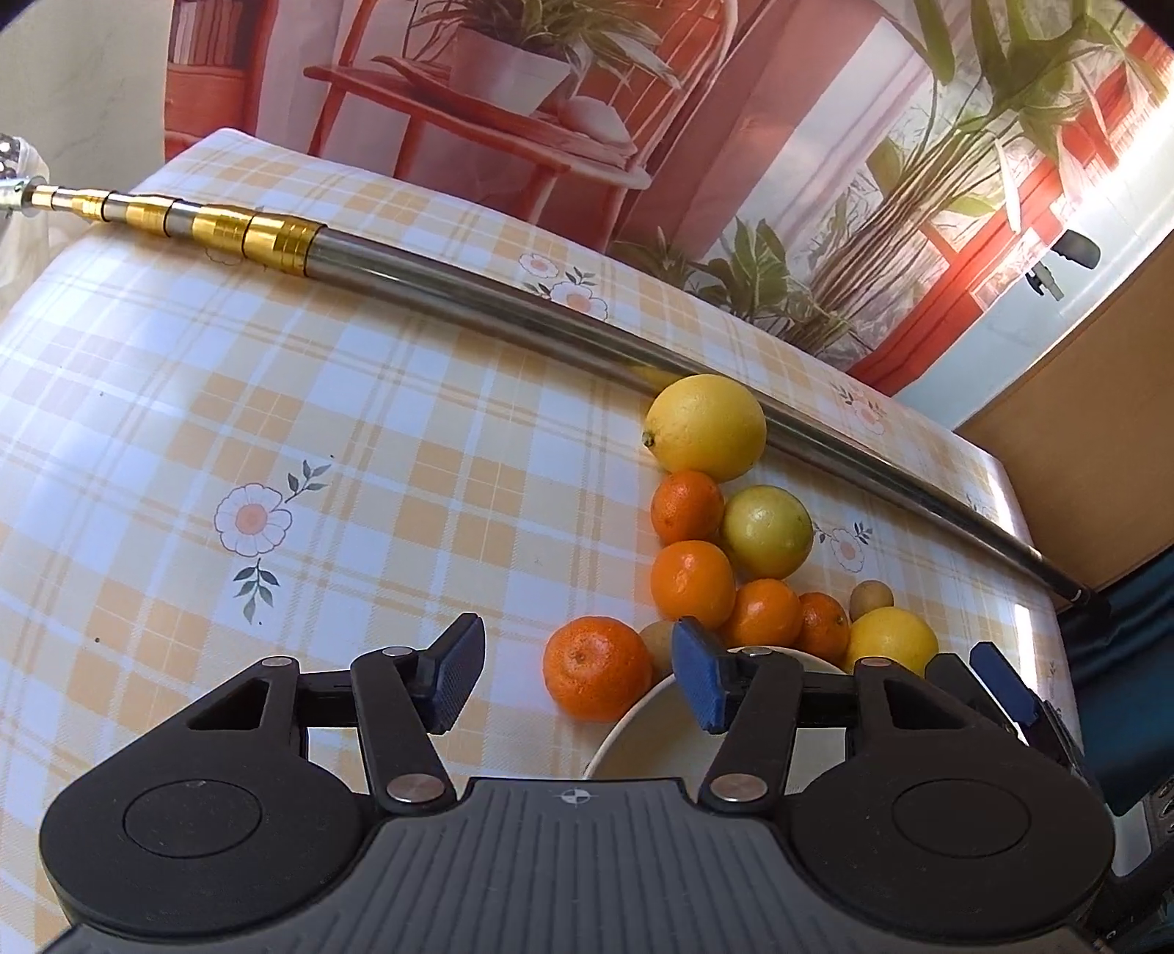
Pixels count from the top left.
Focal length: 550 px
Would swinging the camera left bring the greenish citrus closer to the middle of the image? no
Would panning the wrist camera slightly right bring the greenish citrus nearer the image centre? yes
